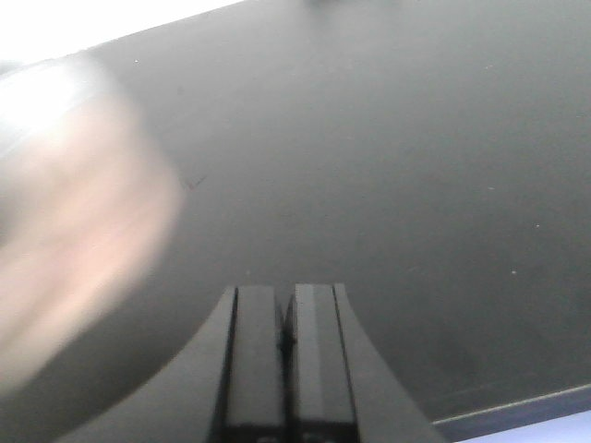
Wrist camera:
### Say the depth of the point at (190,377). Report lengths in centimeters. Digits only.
7.7

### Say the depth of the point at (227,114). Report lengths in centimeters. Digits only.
47.1

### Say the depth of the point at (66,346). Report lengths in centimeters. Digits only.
28.1

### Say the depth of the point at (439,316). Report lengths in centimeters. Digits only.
23.8

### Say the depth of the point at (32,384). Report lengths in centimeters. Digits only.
26.6

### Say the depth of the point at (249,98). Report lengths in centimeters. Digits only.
49.0

